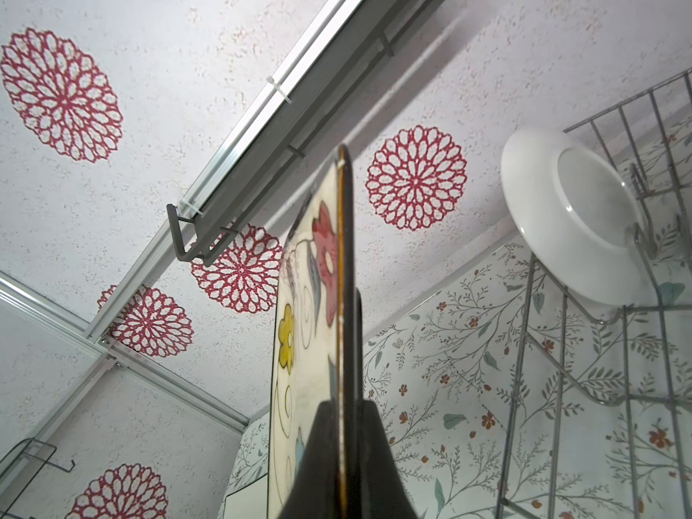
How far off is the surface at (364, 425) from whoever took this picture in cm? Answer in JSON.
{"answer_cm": 8.1}
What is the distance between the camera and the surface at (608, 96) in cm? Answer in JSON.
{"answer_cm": 42.3}
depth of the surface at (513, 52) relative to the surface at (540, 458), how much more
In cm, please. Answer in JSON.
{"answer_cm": 11.8}
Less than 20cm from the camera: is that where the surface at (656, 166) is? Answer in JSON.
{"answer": false}
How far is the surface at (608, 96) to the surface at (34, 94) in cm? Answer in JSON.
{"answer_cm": 86.4}
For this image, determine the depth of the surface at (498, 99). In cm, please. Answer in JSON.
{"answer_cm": 43.1}
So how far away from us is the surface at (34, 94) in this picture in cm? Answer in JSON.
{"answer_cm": 44.0}
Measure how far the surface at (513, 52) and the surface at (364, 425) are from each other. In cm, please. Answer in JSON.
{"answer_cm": 50.6}
